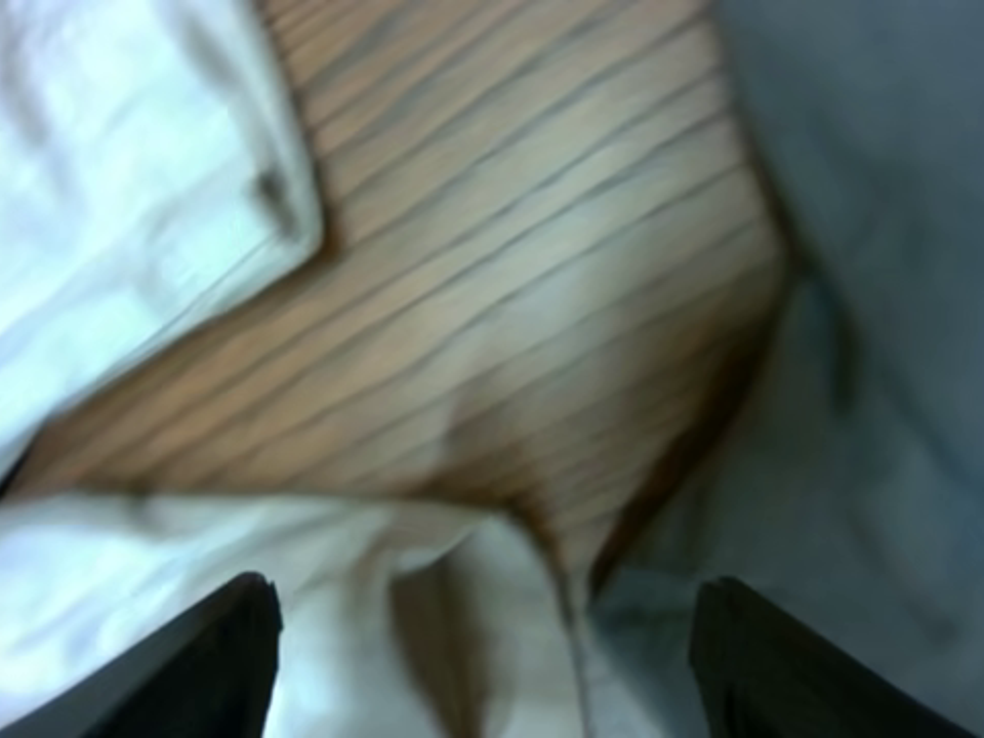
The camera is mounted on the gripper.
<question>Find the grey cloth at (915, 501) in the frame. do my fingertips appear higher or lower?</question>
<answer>Lower</answer>
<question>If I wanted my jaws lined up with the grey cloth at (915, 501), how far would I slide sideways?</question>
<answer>Right: 7.8 cm</answer>
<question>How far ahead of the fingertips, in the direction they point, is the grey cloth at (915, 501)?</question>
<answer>2.7 cm</answer>
